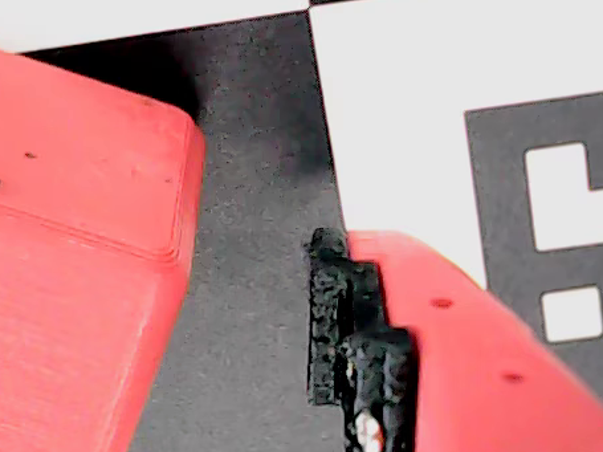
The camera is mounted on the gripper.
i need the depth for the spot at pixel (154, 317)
2.8 inches
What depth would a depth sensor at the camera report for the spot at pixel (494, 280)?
3.9 inches
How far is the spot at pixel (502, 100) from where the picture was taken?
3.6 inches
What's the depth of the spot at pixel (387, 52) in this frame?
3.5 inches
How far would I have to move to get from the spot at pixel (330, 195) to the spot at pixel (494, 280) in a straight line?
0.8 inches
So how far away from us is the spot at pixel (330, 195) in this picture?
3.8 inches
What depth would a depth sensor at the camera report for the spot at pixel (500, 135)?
3.6 inches
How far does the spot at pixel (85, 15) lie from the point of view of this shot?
3.5 inches
